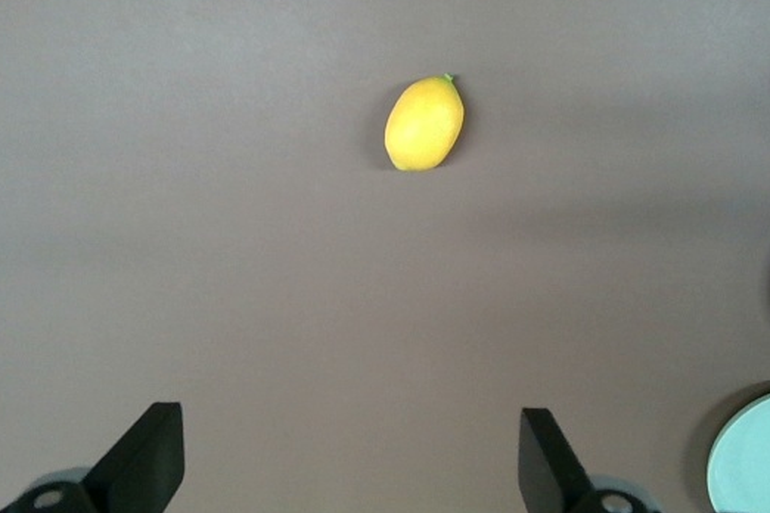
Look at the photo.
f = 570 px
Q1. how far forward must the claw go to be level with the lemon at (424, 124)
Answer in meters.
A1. 0.339

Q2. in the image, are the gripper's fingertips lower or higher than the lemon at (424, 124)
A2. Lower

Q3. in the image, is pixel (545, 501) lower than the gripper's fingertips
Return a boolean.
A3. True

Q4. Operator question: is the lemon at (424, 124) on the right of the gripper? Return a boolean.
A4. True

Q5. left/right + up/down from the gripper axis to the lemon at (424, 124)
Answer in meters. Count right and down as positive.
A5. [0.041, -0.115]

